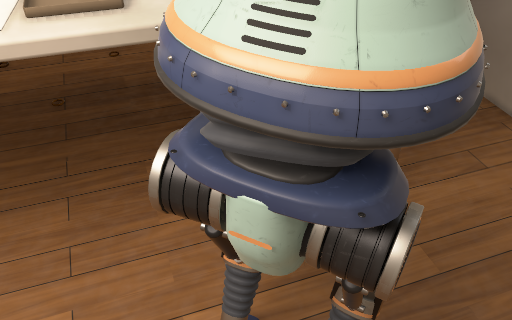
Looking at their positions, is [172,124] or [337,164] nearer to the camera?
[337,164]

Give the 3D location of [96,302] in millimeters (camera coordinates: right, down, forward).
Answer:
(-465, 416, 1263)

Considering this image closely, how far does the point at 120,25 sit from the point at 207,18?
608mm

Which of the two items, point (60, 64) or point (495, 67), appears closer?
point (495, 67)

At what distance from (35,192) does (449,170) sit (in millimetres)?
1601

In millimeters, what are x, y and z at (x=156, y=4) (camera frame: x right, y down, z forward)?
(-245, -383, 1068)

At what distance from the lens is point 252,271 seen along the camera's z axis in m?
0.976

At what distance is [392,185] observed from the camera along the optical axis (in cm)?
50.1

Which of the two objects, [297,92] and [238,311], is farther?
[238,311]

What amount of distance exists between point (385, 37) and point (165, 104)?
69.70 inches

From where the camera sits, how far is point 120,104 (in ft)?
6.756

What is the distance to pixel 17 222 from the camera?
1.489m

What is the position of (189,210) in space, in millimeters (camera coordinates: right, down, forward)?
(-93, 71, 607)

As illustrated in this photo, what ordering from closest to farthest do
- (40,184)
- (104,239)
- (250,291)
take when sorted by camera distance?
(250,291), (104,239), (40,184)

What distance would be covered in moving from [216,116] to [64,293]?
1.089 metres

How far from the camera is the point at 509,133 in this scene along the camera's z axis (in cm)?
194.3

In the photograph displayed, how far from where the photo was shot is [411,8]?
1.284 ft

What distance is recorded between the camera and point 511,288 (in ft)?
4.355

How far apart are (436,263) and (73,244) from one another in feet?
3.875

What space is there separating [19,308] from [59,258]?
0.184m

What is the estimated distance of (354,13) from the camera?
0.388 metres

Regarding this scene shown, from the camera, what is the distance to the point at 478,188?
166.5 cm

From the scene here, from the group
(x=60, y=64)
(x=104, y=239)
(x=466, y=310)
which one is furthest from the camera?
(x=60, y=64)
